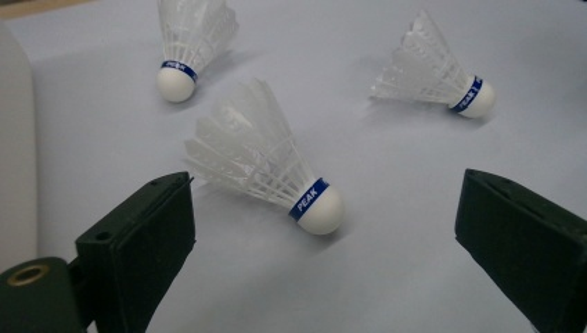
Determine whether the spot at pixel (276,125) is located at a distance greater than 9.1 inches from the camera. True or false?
false
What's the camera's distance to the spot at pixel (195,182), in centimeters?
about 18 centimeters
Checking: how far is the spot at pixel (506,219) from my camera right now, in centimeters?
about 8 centimeters
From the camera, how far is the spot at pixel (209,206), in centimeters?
about 17 centimeters
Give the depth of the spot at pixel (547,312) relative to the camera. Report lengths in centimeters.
about 7 centimeters
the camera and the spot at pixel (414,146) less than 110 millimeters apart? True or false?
false
